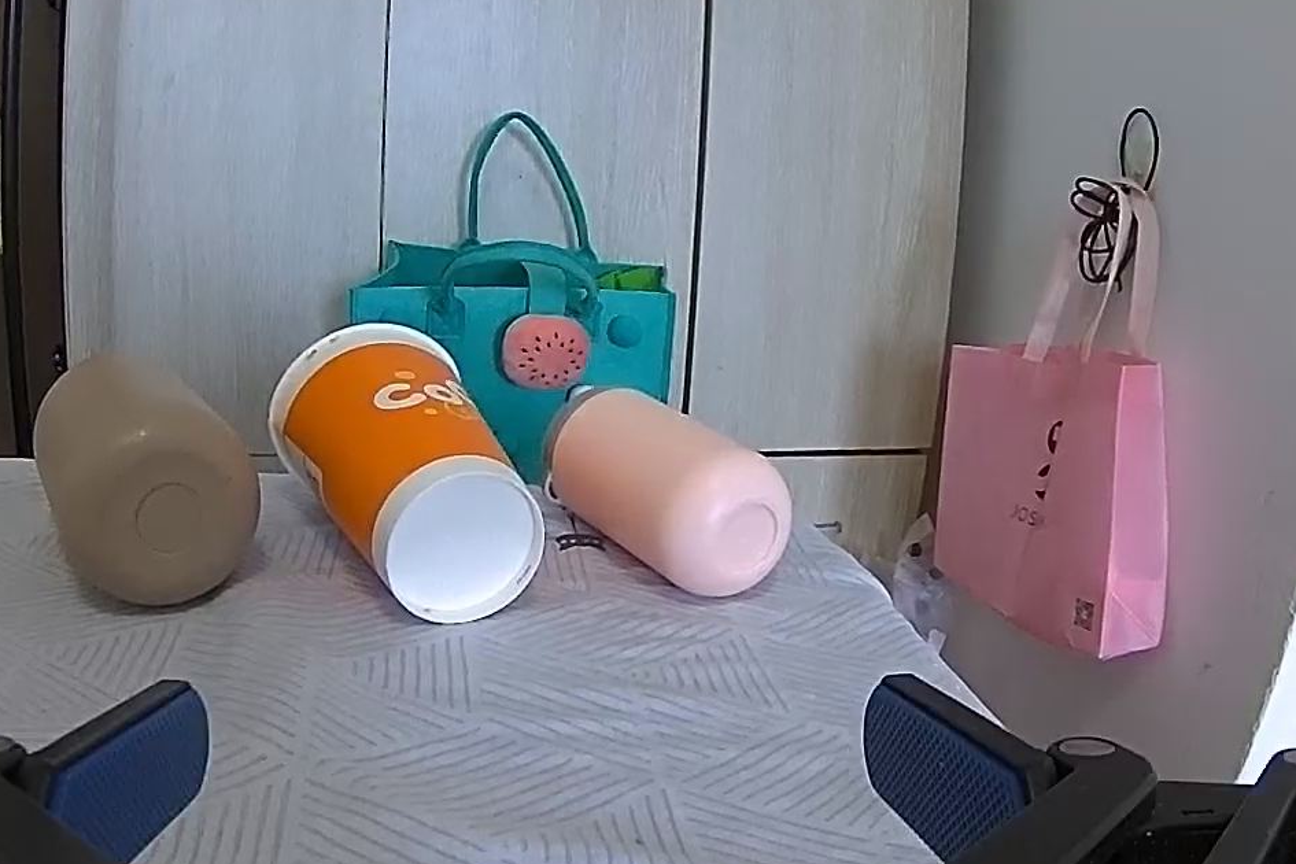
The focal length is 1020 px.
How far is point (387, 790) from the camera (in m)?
0.258
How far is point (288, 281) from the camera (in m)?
1.070
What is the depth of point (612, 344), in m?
0.930
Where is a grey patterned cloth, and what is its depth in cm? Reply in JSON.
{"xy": [615, 772], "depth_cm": 27.4}
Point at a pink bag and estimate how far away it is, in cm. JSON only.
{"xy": [1056, 450], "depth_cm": 88.4}
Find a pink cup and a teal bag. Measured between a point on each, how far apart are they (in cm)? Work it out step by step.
Pink cup: pixel (698, 506), depth: about 37.3 cm
Teal bag: pixel (531, 321), depth: about 89.9 cm
Difference across the image: about 15.1 cm
Depth difference = 89.9 - 37.3 = 52.6 cm
Distance = sqrt(difference across the image^2 + depth difference^2) = sqrt(15.1^2 + 52.6^2) = 54.7 cm
